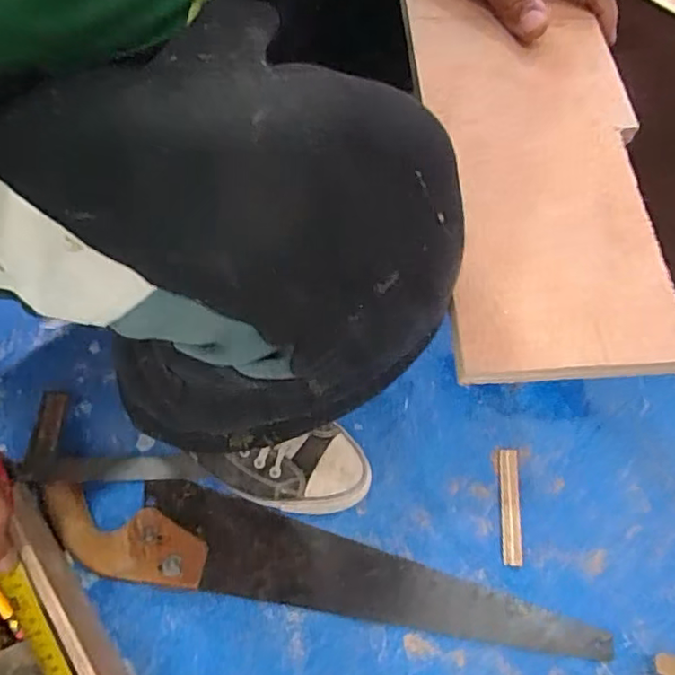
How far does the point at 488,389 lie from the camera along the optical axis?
68.2cm

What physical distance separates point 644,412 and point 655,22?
433mm

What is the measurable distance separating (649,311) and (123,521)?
51.7cm

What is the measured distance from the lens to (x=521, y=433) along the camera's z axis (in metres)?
0.663

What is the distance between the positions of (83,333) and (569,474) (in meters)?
0.578

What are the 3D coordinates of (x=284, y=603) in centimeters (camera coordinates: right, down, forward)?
(-4.6, 24.6, 57.4)

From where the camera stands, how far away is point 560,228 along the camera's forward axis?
0.311 m

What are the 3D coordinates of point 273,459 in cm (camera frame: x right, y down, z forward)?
(-6.1, 12.0, 60.9)

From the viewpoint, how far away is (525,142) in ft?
1.104

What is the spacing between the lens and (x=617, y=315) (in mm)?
287

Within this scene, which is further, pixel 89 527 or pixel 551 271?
pixel 89 527

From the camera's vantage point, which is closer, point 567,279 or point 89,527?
point 567,279

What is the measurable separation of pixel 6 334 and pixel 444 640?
0.579 m

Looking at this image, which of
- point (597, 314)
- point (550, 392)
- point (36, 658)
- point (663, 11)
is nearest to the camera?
point (597, 314)

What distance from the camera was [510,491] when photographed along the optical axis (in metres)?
0.629

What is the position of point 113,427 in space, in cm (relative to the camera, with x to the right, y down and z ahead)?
(-23.7, 9.3, 66.2)

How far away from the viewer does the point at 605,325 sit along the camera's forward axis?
284 millimetres

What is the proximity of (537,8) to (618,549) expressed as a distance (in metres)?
0.527

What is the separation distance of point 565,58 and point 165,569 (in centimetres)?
54.7

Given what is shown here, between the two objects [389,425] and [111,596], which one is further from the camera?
[389,425]

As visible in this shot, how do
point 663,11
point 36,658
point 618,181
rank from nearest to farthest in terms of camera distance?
point 618,181
point 36,658
point 663,11

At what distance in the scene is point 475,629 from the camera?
564mm

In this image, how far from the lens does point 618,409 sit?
2.226ft
